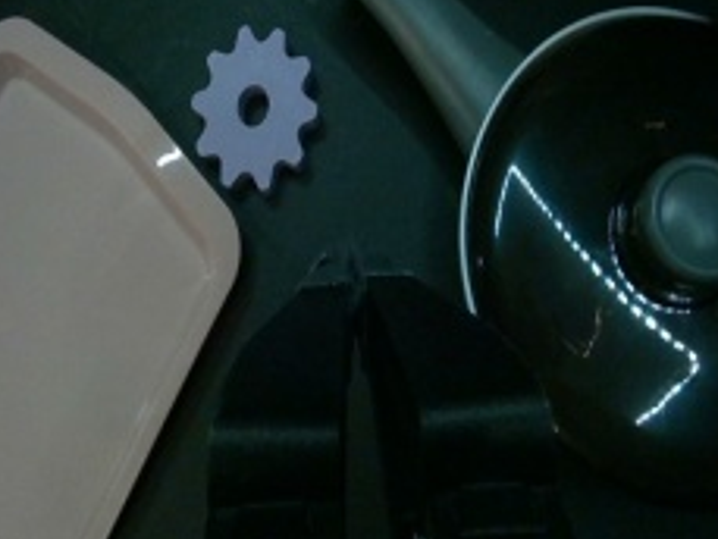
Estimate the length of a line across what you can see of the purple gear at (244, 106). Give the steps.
Actual span ≈ 5.3 cm
Edges: (192, 102), (314, 113)
Apparent span = √((314 − 192)² + (113 − 102)²) = 122 px
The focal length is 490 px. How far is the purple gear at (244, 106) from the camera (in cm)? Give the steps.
Depth = focal length × actual span ÷ apparent span = 490 × 5.3 ÷ 122 = 21.3 cm
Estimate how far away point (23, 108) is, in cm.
22.7
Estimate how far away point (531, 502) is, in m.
0.070
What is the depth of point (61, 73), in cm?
21.7
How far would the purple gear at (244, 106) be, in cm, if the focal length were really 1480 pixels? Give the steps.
Depth = focal length × actual span ÷ apparent span = 1480 × 5.3 ÷ 122 = 64.3 cm
